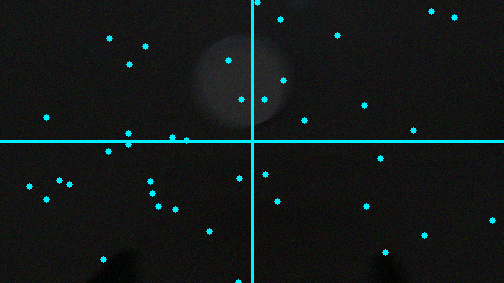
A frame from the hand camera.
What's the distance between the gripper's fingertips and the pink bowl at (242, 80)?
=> around 15.9 inches
